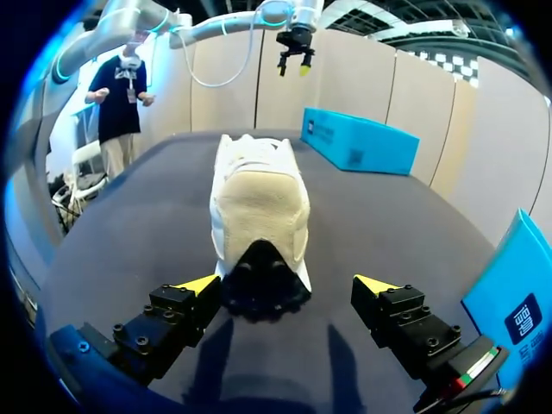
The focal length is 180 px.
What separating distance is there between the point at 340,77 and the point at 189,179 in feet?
6.165

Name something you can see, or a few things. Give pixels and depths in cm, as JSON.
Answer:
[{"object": "shoe", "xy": [260, 211], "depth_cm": 10.3}]

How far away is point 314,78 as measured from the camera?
1444 millimetres

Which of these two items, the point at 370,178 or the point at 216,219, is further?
the point at 370,178

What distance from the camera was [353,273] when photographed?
19.0cm

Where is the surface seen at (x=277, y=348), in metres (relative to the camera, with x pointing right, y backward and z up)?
(-0.009, -0.117, -0.111)

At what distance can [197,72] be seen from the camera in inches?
50.41

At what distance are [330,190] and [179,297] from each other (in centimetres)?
32.9

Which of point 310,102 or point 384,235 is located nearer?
point 384,235

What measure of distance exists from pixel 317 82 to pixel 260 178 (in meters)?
1.919

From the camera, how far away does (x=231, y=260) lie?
11.0 centimetres

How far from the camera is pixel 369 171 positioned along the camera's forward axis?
0.482m

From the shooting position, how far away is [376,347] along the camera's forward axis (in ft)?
0.382

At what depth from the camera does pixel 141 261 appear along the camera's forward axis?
0.527 ft

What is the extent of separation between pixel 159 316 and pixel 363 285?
0.349 ft

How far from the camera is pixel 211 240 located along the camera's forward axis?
0.211 meters

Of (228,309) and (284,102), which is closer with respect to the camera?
(228,309)

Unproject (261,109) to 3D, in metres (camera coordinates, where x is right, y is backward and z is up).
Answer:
(-0.245, -1.502, 0.958)
